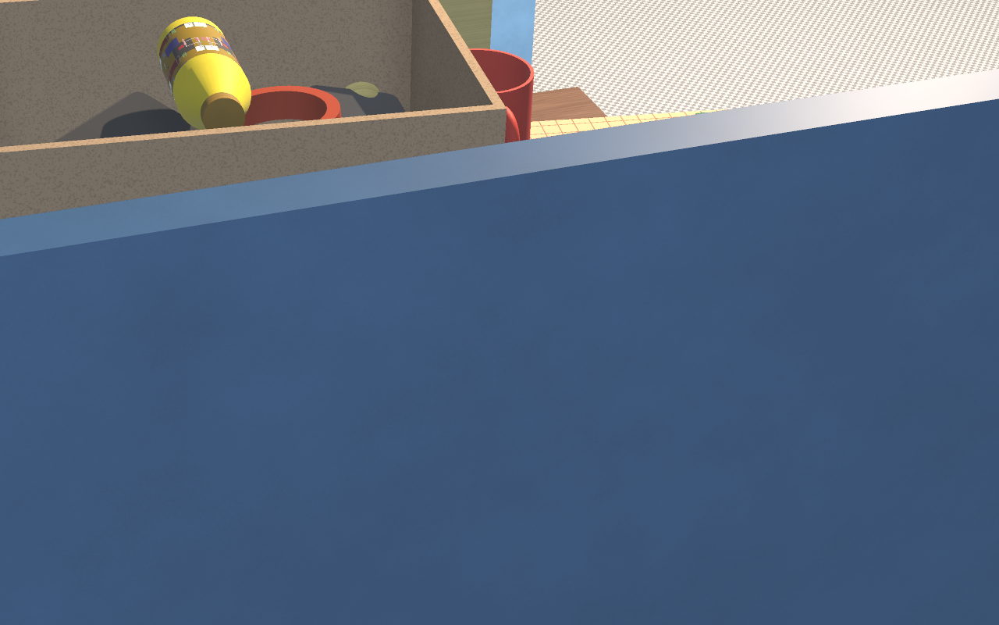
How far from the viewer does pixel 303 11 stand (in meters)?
1.477

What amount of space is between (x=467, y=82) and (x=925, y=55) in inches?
96.73

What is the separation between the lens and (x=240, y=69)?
130.7cm

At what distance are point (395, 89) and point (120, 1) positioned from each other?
24.7 centimetres

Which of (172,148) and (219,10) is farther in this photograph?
(219,10)

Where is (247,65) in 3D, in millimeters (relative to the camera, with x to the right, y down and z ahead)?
(-210, -206, 1490)

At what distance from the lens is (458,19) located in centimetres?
191.2

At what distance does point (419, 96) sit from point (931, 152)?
3.120 ft

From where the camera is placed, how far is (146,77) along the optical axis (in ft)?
4.824

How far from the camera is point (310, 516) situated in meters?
0.575

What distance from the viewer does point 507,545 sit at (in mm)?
617

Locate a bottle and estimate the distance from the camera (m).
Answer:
[204, 74], 1.286 m

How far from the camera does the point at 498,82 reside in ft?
5.211

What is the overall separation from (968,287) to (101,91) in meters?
0.979

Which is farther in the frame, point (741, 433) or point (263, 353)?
point (741, 433)

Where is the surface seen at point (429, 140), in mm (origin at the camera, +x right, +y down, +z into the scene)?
(-50, -124, 1284)

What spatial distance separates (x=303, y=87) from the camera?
54.80 inches
